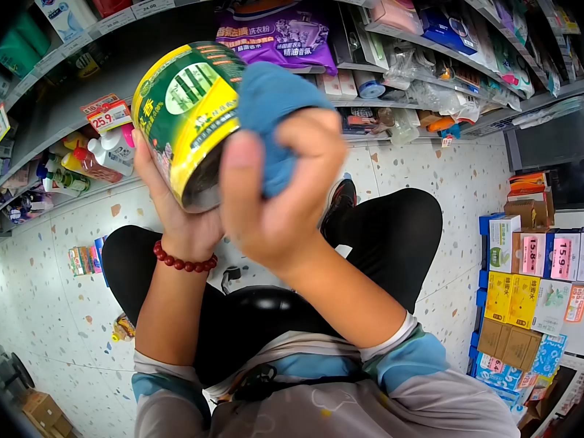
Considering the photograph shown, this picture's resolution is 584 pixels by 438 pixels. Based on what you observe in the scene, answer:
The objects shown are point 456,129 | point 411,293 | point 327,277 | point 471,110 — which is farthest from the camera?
point 456,129

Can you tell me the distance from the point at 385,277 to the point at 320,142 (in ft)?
1.111

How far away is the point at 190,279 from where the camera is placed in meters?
0.232

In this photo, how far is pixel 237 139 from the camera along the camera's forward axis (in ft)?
0.357

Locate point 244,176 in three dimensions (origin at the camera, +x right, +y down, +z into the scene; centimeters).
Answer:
(-2.5, -2.3, 11.7)

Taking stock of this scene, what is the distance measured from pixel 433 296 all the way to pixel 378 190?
25.84 inches

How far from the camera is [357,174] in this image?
876 mm

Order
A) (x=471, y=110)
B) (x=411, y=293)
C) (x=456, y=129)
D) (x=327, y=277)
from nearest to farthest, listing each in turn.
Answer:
(x=327, y=277) < (x=411, y=293) < (x=471, y=110) < (x=456, y=129)

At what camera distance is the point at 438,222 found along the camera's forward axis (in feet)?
1.179

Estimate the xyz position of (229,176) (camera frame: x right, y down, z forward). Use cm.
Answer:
(-3.4, -2.3, 11.8)

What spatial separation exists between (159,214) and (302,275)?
15.5cm

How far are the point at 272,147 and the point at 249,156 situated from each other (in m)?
0.014

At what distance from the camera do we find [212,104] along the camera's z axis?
5.10 inches

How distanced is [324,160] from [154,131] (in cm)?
13.4

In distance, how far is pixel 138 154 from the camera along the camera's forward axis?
0.161m

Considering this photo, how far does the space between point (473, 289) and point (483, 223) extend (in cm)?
43.1

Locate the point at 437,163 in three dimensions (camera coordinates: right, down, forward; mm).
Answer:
(771, -293, 990)

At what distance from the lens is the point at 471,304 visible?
105.7 cm

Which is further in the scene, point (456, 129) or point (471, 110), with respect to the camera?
point (456, 129)

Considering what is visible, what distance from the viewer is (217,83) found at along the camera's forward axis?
0.133m

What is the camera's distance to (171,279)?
221 mm

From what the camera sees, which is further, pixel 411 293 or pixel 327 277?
pixel 411 293
